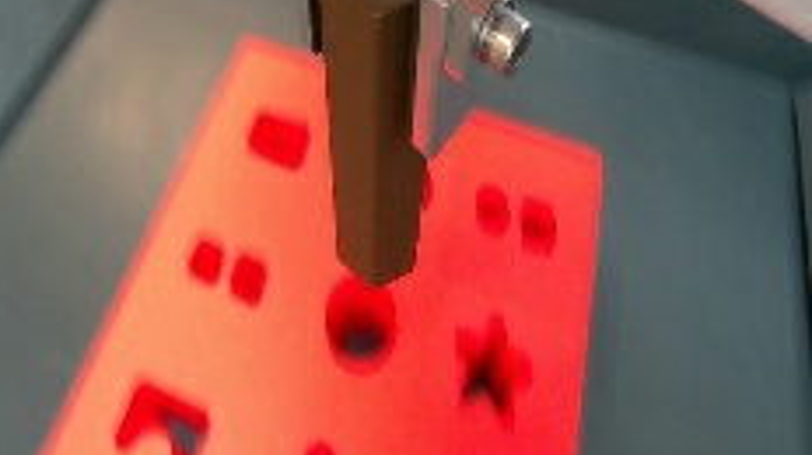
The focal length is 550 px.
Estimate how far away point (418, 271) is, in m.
0.289
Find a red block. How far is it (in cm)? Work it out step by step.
Pixel: (264, 435)
Opposite edges: (120, 294), (577, 441)
Size in the image = √((577 - 120)² + (441 - 294)²) = 480 px
Physical size ≈ 23.3 cm
Depth = focal length · physical size / size in the image = 550 · 23.3 / 480 = 26.7 cm
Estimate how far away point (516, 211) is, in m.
0.302
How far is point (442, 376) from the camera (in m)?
0.264
